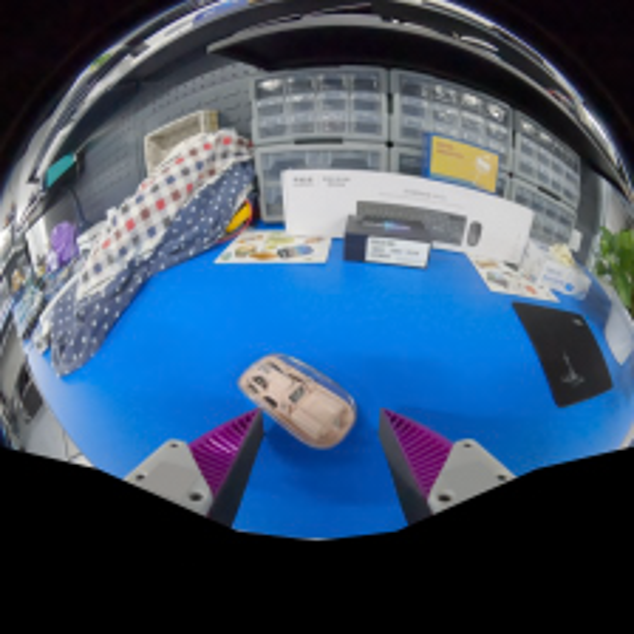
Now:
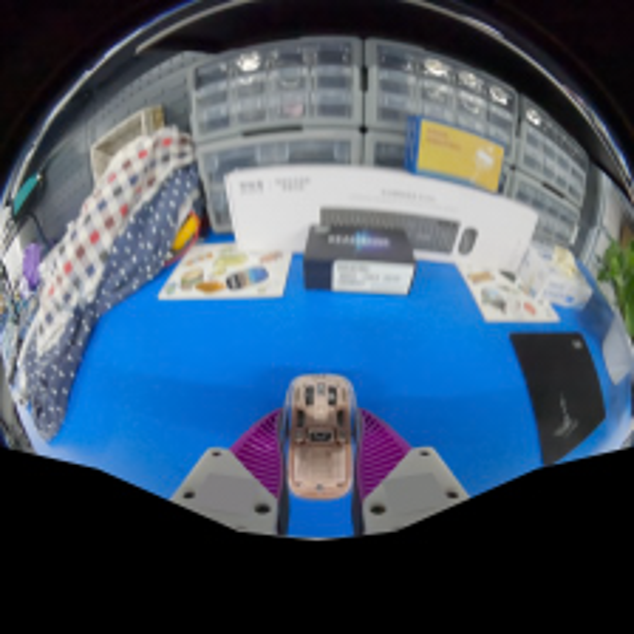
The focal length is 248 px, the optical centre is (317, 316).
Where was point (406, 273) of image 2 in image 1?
[423, 249]
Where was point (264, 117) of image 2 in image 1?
[313, 129]
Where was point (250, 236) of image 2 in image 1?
[298, 222]
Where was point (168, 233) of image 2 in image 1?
[227, 213]
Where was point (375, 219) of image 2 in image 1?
[399, 212]
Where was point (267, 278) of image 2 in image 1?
[312, 252]
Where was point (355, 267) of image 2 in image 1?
[384, 242]
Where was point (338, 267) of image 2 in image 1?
[371, 241]
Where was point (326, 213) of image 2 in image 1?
[361, 205]
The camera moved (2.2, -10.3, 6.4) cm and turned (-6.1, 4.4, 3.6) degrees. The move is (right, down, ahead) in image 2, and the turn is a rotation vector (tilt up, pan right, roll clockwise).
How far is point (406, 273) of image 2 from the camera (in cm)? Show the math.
Match in image 1: (423, 249)
Lens distortion: too large to triangulate
Estimated depth ≈ 29.9 cm
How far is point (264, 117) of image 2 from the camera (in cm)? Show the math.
Match in image 1: (313, 129)
Lens distortion: too large to triangulate
Estimated depth ≈ 29.0 cm
